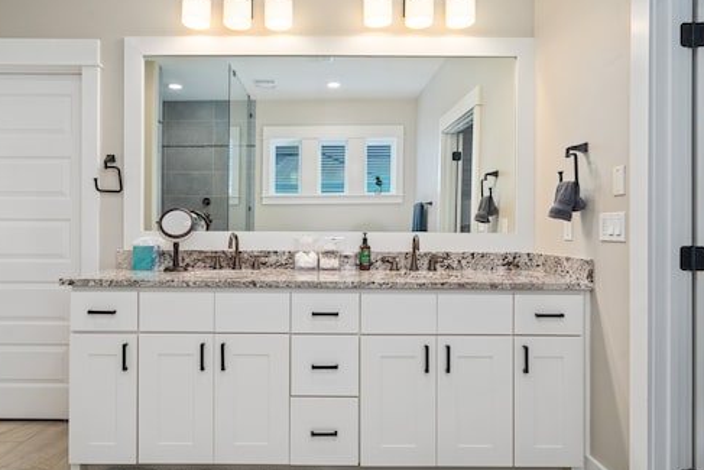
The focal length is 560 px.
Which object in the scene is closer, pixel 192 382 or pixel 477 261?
pixel 192 382

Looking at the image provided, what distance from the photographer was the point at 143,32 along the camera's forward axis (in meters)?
2.92

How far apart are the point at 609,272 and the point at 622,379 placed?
0.41 metres

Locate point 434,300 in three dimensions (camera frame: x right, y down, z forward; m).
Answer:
(0.35, 0.28, 2.40)

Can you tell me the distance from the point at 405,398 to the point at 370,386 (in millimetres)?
155

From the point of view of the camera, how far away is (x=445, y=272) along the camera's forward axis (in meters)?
2.92

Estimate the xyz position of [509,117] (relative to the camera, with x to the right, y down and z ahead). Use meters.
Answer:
(0.84, -0.63, 3.01)

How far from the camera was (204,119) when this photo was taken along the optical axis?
297cm

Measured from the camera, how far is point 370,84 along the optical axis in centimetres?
298

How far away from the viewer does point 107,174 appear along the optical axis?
2.92m

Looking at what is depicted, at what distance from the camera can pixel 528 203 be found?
2.98 metres

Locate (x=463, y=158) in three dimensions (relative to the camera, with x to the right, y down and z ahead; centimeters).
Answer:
(59, -41, 299)

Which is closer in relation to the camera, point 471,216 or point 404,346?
point 404,346

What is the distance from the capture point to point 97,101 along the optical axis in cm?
291

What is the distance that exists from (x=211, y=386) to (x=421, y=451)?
0.94 metres

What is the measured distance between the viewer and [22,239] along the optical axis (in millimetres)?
3016

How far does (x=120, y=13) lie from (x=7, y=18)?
24.1 inches

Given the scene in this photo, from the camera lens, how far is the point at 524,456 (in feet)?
7.87

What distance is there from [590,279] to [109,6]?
2.76 meters

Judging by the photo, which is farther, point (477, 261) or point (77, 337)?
point (477, 261)

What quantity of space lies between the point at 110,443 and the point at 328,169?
167cm
